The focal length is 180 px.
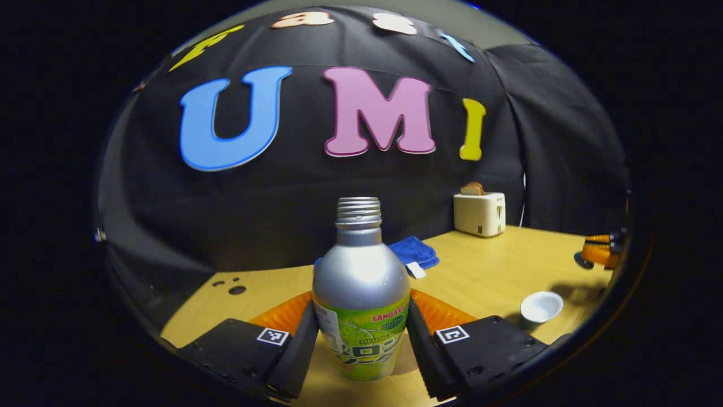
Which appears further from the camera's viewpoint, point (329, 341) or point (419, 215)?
point (419, 215)

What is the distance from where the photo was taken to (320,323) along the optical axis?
0.313 feet

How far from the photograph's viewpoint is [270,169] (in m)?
0.363

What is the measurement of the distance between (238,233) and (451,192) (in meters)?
0.607

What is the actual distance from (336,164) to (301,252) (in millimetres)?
251

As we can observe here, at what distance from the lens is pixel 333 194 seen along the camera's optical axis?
16.47 inches

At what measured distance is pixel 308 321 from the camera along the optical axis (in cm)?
8.4

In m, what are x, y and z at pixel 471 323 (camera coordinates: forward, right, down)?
(0.063, 0.056, 0.069)

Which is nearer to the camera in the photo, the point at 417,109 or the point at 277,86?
the point at 277,86

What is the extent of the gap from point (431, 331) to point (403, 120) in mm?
487

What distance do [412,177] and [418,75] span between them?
385mm

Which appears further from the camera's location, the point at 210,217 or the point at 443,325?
the point at 210,217

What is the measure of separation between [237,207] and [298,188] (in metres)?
0.161

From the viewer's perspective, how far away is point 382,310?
0.274 ft

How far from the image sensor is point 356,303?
0.082m

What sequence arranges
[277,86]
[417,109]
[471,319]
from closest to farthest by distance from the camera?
[471,319], [277,86], [417,109]

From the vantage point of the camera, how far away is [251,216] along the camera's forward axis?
0.368 meters

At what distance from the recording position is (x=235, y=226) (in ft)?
1.169

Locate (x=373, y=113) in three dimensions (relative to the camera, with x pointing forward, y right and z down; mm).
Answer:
(395, 19, -260)

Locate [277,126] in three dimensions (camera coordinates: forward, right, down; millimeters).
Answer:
(340, -199, -207)

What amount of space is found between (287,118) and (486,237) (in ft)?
1.961

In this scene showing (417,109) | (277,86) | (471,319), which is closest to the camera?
(471,319)

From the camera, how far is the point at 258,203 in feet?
1.207
